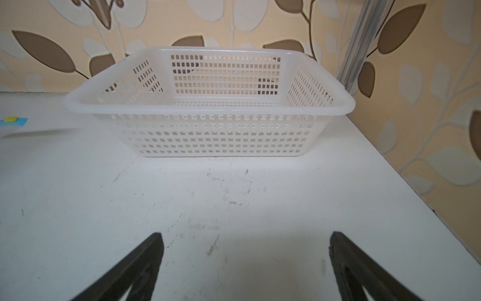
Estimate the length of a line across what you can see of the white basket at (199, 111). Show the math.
Actual size ≈ 33.6 cm
Edge pixels: (64, 102), (354, 100)
Apparent size = √((354 - 64)² + (102 - 100)²) = 290 px
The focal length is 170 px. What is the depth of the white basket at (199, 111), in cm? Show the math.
Distance from the camera = focal length × actual size / apparent size = 170 × 33.6 / 290 = 19.7 cm
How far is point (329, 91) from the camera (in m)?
0.249
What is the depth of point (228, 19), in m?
0.392
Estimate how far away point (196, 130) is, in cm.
22.1
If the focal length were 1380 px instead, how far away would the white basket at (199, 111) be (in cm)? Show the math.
Distance from the camera = focal length × actual size / apparent size = 1380 × 33.6 / 290 = 159.9 cm
